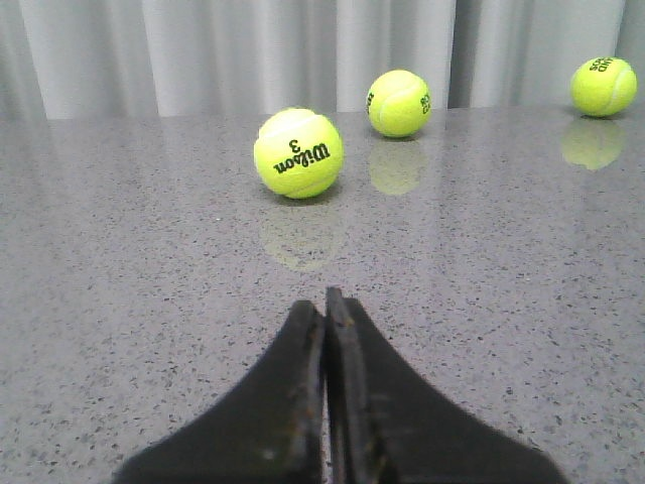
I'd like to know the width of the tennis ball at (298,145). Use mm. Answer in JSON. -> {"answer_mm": 65}
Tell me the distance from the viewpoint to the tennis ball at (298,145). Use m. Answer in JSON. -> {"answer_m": 0.346}
